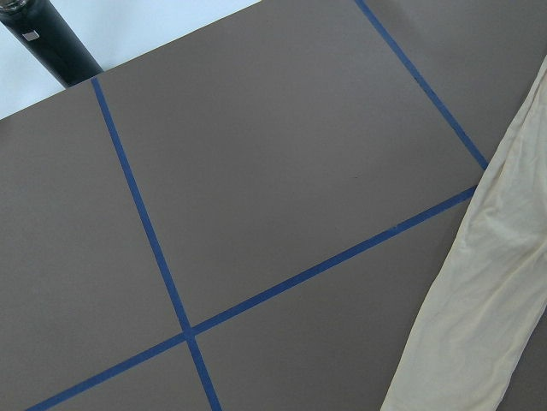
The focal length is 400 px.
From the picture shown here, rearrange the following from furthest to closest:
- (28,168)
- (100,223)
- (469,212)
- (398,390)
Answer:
(28,168)
(100,223)
(469,212)
(398,390)

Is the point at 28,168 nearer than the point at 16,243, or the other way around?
the point at 16,243

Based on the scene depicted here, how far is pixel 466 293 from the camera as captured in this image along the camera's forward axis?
431mm

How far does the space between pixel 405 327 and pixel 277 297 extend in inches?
5.61

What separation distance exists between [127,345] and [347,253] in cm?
27.2

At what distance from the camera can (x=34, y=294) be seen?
0.483m

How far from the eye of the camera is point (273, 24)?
58.3cm

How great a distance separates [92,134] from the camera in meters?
0.551

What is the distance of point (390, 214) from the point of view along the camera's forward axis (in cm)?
47.1

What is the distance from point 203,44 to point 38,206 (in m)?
0.322

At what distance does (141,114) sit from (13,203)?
0.206m

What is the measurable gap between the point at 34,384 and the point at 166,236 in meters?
0.219

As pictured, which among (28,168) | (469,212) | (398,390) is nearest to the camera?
(398,390)

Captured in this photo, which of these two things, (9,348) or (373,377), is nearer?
(373,377)

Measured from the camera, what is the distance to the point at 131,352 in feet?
1.472

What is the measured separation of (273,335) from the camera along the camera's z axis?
439 mm

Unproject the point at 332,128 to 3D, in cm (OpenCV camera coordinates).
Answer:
(7.5, -10.2, 51.6)

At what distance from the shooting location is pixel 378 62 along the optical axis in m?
0.543

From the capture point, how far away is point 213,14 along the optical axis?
2.039 feet

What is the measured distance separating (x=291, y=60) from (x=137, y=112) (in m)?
0.228

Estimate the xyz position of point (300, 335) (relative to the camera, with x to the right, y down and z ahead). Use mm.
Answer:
(29, 140, 437)

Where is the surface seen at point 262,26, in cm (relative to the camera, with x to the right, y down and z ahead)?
(-1.6, -26.5, 58.4)
